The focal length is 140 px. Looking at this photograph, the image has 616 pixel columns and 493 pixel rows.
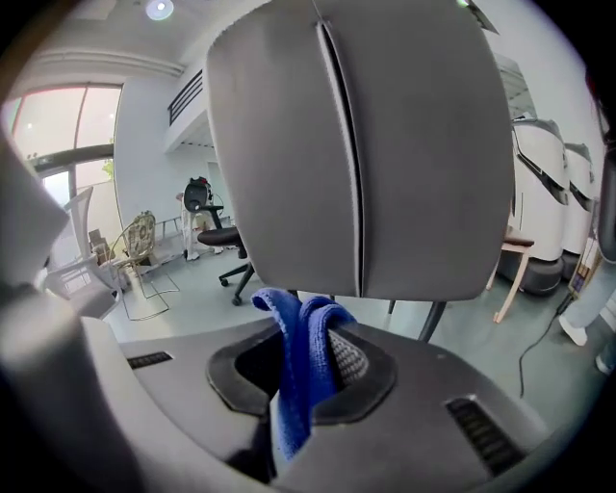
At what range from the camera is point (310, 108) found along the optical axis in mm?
102

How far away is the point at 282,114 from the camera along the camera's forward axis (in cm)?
11.1

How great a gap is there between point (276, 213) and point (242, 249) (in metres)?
0.983

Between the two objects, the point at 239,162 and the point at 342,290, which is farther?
the point at 342,290

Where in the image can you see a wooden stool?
[510,246]

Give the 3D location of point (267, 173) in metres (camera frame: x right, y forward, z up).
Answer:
(-0.048, 0.151, 0.079)

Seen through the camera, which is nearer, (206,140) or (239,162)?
(239,162)

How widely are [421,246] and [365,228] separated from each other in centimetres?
6.7

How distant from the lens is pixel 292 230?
0.602 ft

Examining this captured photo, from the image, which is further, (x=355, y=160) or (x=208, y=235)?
(x=208, y=235)

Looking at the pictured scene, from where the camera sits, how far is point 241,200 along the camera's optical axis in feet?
0.606

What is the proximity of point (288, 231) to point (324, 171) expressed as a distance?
0.087m

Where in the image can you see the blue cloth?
[300, 371]

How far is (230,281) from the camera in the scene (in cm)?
123.9

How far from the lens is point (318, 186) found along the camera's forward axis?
141 millimetres

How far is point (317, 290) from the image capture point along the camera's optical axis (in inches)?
9.40

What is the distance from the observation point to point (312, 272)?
0.707 feet

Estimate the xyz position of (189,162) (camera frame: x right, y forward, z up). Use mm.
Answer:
(-3051, 2745, 2063)

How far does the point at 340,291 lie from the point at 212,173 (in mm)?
4748
